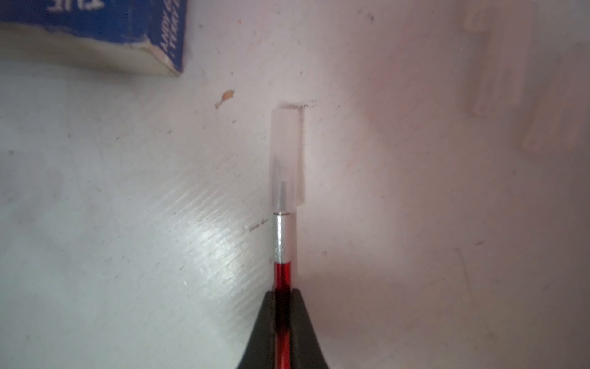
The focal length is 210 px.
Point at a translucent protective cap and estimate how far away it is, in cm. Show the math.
Position in the image: (285, 123)
Endpoints: (270, 159), (298, 160)
Span in the image = sqrt((298 - 270)**2 + (160 - 159)**2) = 28 px
Real span ~ 1.3 cm
Distance from the camera = focal length * real span / span in the image = 210 * 1.3 / 28 = 9.8 cm
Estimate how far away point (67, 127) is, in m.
0.098
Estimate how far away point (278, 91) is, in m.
0.093
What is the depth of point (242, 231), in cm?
9.8
